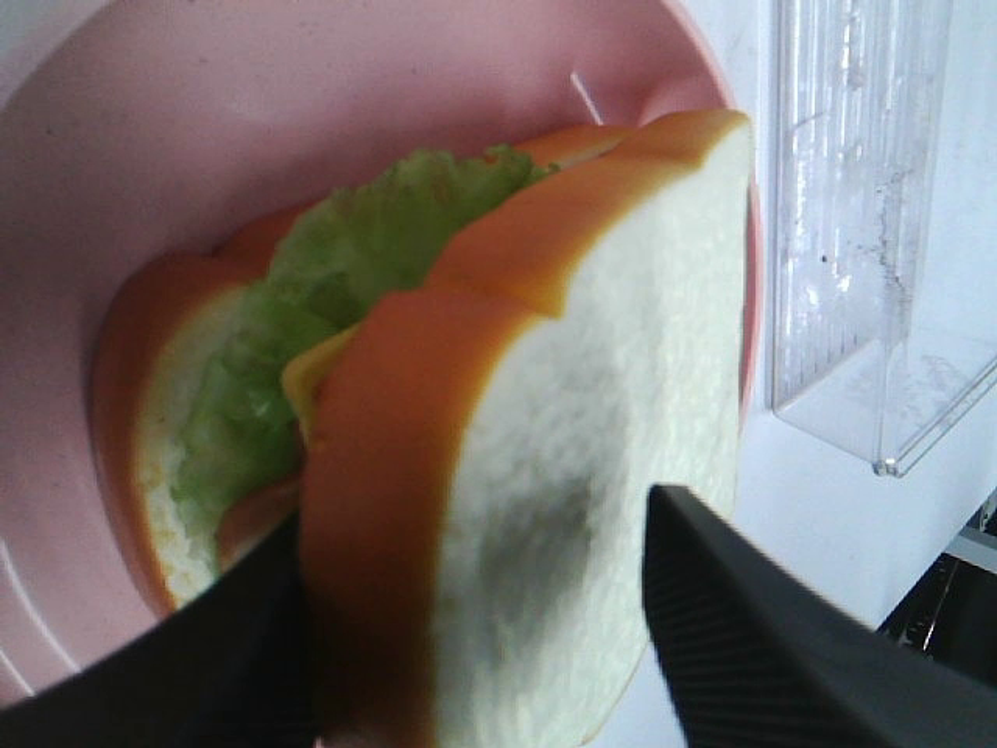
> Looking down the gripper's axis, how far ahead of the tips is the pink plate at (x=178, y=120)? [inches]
Around 1.3 in forward.
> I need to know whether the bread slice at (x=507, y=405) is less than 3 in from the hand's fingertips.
yes
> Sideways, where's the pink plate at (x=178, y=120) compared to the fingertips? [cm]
Roughly 5.2 cm left.
